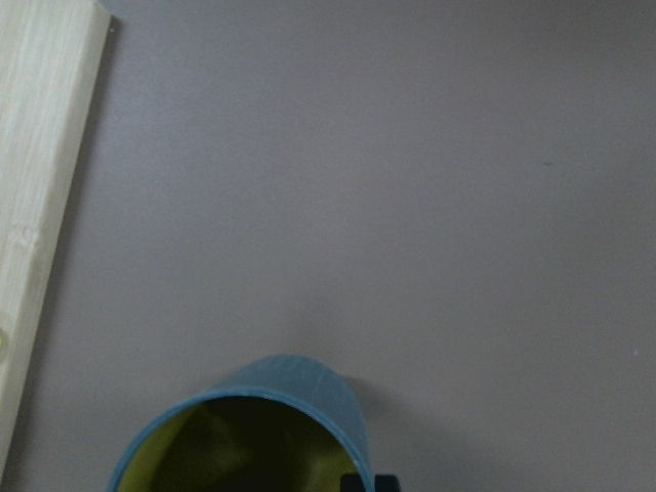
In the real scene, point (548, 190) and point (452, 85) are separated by 3.1 inches, point to point.
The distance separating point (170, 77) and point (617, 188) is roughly 10.4 inches.
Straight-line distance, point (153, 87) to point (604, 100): 10.2 inches.
